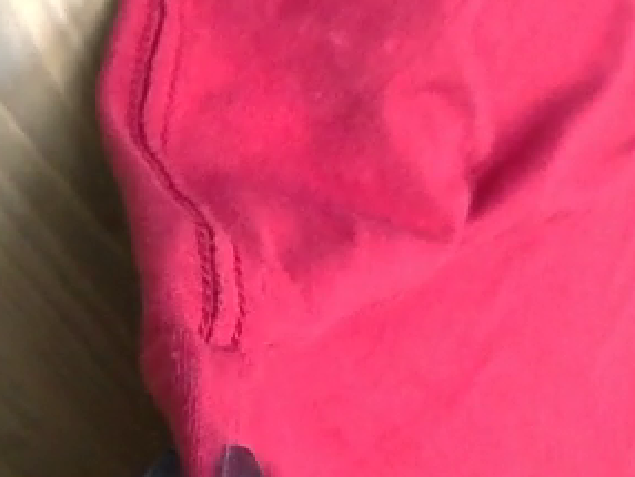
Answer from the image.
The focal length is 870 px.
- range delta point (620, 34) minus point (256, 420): 11.7 cm.
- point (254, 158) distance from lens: 21.3 cm.
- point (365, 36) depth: 23.1 cm.
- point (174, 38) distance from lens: 19.0 cm.
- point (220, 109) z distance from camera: 20.6 cm.
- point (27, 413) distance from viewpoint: 18.3 cm.
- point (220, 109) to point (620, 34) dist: 20.8 cm.
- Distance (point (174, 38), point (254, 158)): 3.6 cm.
